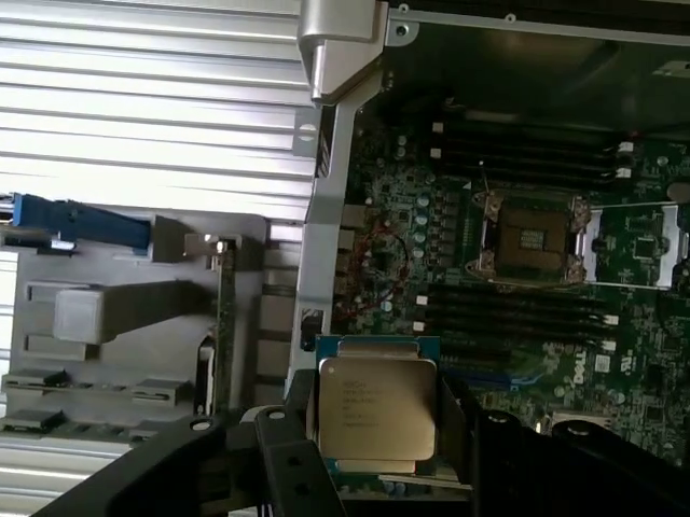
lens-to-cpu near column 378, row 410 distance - 136 mm.
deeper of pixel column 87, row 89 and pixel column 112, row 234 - Pixel column 87, row 89.
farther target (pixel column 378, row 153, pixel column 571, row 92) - Pixel column 378, row 153.
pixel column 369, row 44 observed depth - 201 mm.
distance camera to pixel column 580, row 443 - 91 mm.
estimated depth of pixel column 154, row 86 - 371 mm.
